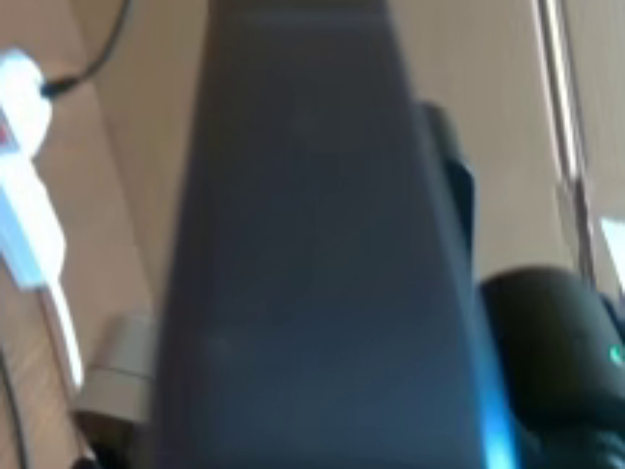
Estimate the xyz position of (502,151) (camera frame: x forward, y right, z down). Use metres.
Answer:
(0.925, 0.178, -0.077)

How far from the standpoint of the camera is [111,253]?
2.780ft

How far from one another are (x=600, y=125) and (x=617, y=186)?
6.2 centimetres

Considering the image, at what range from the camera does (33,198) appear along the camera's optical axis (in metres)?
0.60

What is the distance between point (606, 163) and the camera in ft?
3.04

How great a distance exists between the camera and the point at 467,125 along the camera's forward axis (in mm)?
921

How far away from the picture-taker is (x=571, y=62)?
0.91m

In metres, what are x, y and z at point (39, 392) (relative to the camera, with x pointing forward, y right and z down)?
(0.602, -0.181, 0.104)

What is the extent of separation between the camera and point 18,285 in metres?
0.60

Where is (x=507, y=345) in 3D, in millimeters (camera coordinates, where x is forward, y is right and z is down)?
(302, 61, 36)

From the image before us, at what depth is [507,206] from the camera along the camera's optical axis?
36.88 inches

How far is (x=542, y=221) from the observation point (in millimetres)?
938

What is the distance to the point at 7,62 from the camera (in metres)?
0.55
